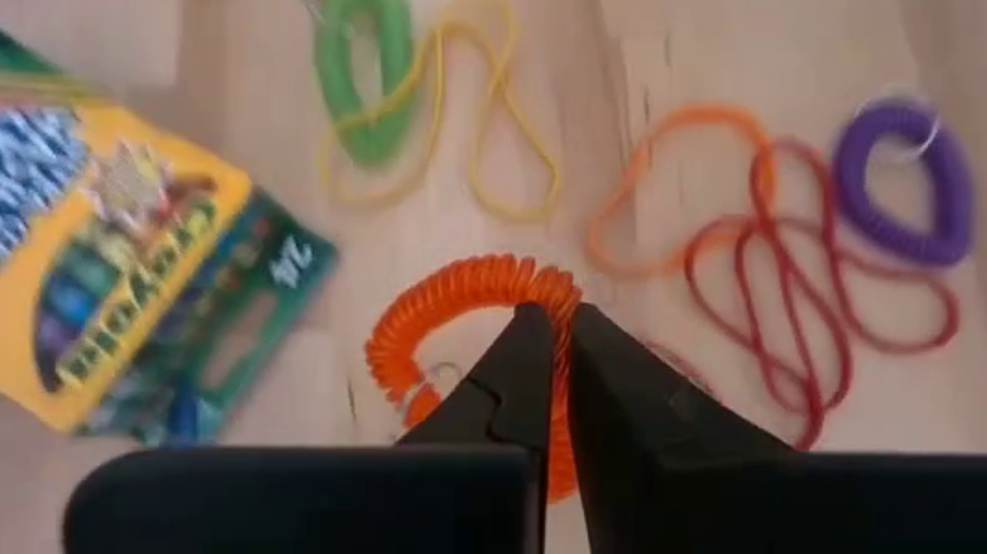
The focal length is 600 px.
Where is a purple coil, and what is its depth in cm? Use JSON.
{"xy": [893, 117], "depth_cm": 20.1}
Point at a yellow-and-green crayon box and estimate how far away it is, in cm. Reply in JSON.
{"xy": [109, 240], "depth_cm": 14.8}
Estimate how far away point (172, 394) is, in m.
0.16
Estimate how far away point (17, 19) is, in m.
0.19
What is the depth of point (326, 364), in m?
0.17
